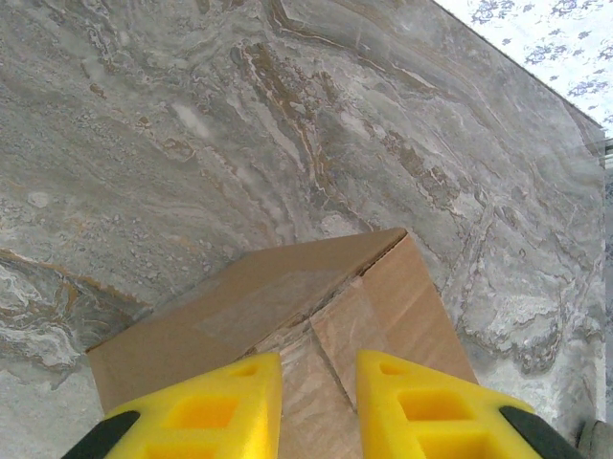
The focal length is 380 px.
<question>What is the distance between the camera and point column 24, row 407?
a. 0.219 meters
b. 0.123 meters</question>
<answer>a</answer>
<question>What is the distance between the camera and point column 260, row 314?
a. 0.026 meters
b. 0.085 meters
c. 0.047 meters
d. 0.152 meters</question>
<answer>d</answer>
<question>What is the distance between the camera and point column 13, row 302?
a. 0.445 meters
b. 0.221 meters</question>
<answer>b</answer>
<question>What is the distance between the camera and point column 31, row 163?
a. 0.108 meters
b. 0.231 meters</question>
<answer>b</answer>
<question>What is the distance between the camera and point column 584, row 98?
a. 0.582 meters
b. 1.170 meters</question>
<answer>a</answer>
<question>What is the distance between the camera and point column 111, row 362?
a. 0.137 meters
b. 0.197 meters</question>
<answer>b</answer>
